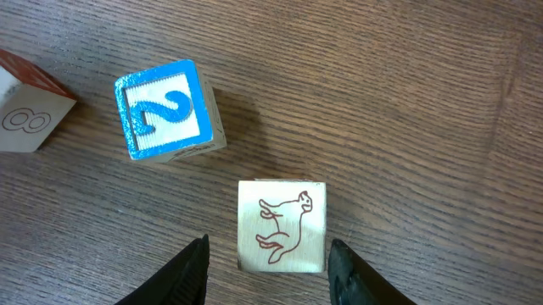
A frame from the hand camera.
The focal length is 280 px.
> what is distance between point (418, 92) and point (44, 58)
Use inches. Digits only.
6.7
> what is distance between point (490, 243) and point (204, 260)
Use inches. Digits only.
4.8
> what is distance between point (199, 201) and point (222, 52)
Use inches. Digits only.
2.7
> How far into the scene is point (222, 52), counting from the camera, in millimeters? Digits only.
124
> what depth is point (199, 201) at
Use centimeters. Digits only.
12.1
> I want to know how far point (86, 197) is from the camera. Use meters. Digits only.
0.121
